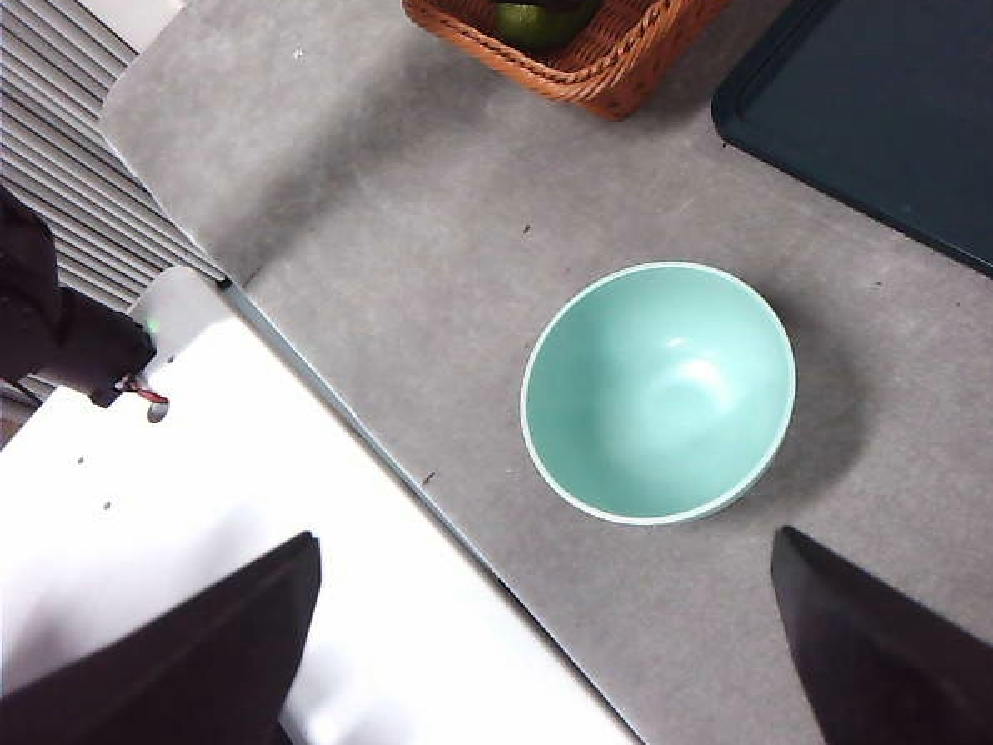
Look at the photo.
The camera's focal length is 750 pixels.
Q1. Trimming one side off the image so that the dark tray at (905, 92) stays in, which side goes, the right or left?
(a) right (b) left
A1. b

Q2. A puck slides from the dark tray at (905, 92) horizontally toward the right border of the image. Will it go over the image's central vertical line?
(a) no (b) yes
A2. a

